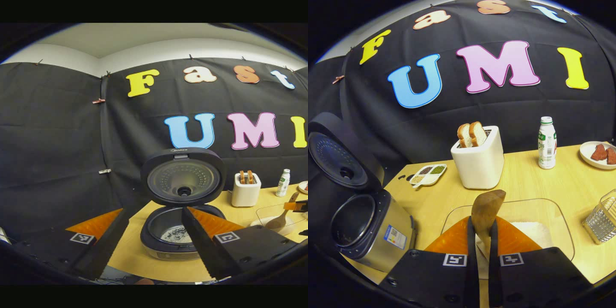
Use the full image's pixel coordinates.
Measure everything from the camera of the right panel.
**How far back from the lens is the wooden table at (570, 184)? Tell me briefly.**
Approximately 30.9 centimeters.

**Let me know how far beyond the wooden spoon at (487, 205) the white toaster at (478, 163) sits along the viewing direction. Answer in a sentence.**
The white toaster at (478, 163) is 27.2 centimeters farther back.

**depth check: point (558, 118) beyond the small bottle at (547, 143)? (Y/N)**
Y

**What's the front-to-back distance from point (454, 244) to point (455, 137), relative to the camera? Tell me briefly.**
Close to 62.3 centimeters.

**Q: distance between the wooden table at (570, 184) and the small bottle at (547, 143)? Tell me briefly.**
approx 17.0 centimeters

